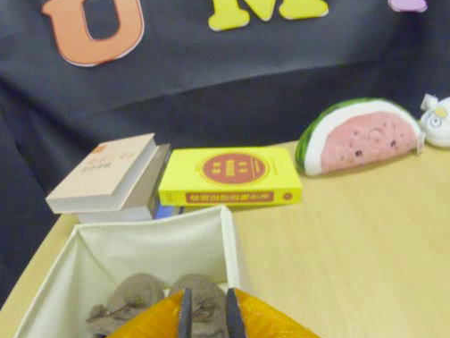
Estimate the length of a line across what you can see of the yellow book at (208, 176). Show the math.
Actual size: about 25.8 cm
Edges: (161, 178), (297, 175)
Apparent size = sqrt((297 - 161)^2 + (178 - 175)^2) = 136 px
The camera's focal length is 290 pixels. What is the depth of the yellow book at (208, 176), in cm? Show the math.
Depth = focal length * actual size / apparent size = 290 * 25.8 / 136 = 55.0 cm
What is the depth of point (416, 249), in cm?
32.8
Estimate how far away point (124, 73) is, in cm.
78.1
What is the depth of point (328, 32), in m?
0.706
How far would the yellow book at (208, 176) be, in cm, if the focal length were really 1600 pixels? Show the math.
Depth = focal length * actual size / apparent size = 1600 * 25.8 / 136 = 303.5 cm
